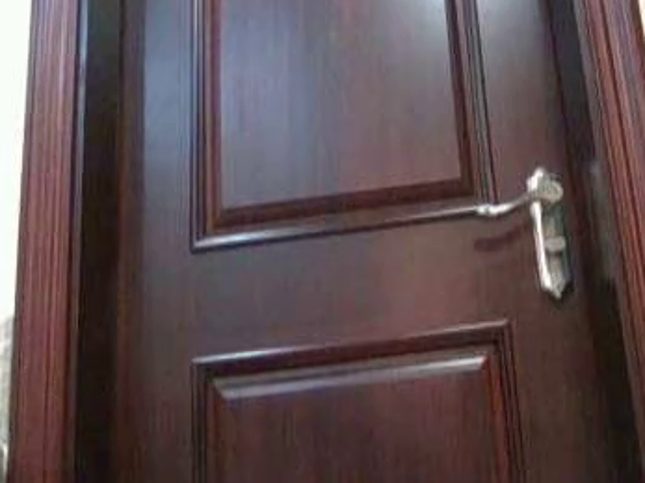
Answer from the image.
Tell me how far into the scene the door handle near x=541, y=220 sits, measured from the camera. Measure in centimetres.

approx. 84.7 cm

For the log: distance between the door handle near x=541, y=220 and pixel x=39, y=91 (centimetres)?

approx. 71.4 cm

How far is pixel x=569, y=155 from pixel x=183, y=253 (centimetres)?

approx. 57.9 cm

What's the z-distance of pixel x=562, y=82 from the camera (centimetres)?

approx. 91.0 cm

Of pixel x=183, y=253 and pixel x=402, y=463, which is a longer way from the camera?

pixel x=183, y=253

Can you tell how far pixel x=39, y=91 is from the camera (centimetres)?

approx. 88.2 cm

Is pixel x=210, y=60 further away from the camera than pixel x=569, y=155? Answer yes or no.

yes

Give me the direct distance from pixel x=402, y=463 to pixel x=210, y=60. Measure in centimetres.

approx. 56.5 cm

